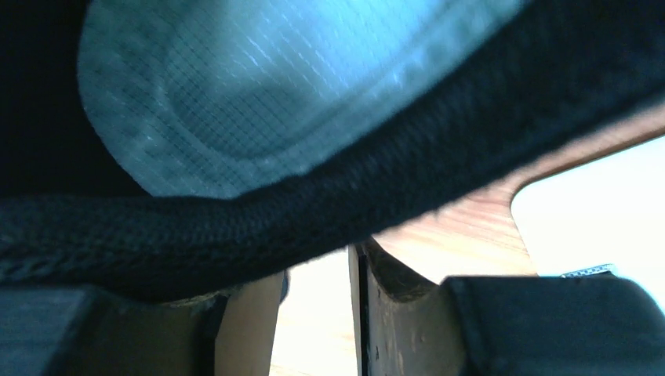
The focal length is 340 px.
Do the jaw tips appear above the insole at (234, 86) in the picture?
no
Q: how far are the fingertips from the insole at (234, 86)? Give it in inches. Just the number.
2.6
